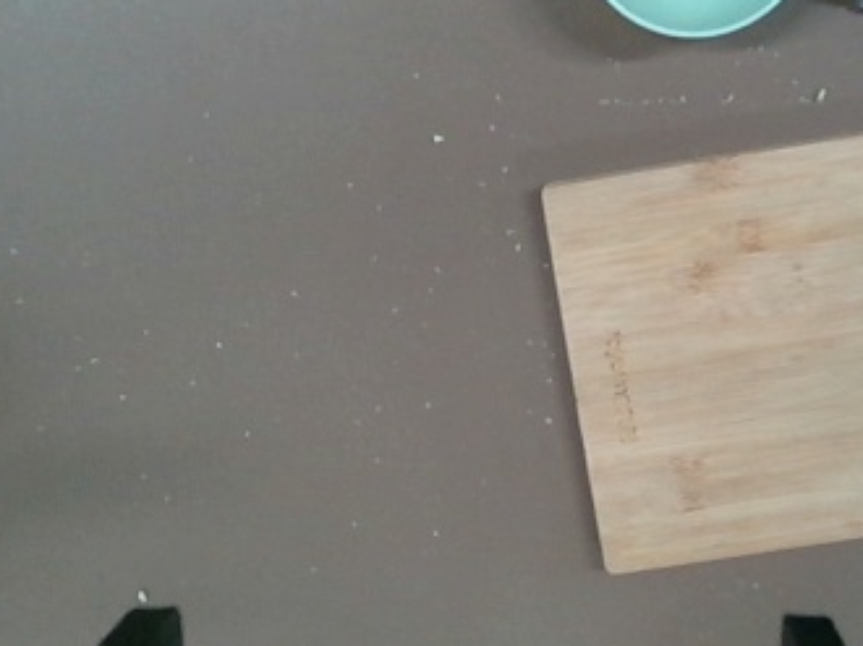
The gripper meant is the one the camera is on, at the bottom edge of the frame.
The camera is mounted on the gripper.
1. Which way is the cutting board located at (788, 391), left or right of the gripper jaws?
Going by the photo, right.
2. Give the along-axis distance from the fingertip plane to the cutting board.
About 409mm, forward only.
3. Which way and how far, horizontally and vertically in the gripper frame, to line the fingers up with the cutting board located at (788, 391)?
The gripper should go 146mm to the right and 57mm down.
